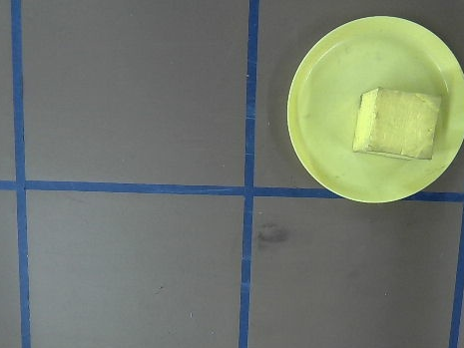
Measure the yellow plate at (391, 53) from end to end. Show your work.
Actual span ≈ 18.4 cm
Endpoints: (312, 175), (444, 43)
Span in pixels = √((444 - 312)² + (175 - 43)²) = 187 px
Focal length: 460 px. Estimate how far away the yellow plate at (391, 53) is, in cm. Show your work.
Distance from the camera = focal length · actual span / span in pixels = 460 · 18.4 / 187 = 45.3 cm
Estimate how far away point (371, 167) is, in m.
0.490
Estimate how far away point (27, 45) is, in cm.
47.3
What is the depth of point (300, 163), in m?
0.493
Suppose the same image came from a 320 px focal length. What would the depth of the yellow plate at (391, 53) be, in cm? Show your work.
Distance from the camera = focal length · actual span / span in pixels = 320 · 18.4 / 187 = 31.5 cm
